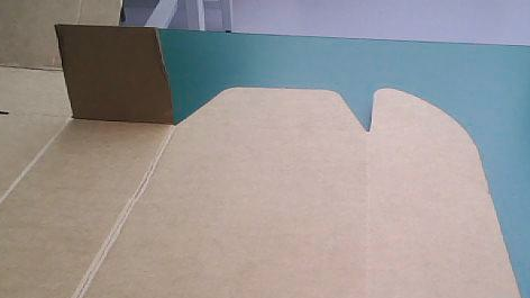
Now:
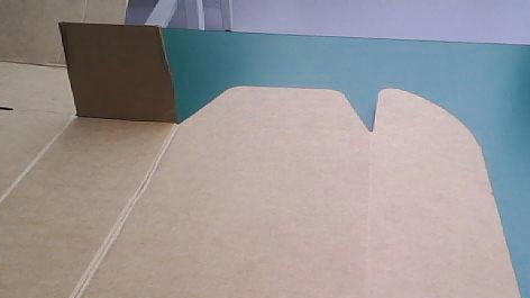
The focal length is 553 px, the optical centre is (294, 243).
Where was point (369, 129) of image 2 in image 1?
[366, 129]
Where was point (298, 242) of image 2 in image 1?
[298, 242]
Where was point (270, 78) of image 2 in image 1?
[265, 79]
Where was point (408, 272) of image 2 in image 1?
[408, 271]
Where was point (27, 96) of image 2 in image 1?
[23, 99]
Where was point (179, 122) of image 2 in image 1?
[176, 123]
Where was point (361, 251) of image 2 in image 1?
[361, 250]
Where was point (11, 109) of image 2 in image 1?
[7, 113]
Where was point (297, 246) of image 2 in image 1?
[297, 247]
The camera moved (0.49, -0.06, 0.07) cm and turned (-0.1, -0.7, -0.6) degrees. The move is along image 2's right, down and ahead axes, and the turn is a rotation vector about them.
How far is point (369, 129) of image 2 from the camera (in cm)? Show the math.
Match in image 1: (366, 129)
Lens distortion: small
Corrected for the turn = (366, 129) rotated by (0.1, 0.7, 0.6) degrees = (374, 129)
Disparity in x = 374 - 369 = 5 px, too small to triangulate
Estimated depth ≈ 52.8 cm
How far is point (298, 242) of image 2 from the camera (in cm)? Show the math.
Match in image 1: (298, 242)
Lens distortion: small
Corrected for the turn = (298, 242) rotated by (0.1, 0.7, 0.6) degrees = (305, 241)
Disparity in x = 305 - 298 = 7 px, too small to triangulate
Estimated depth ≈ 40.0 cm
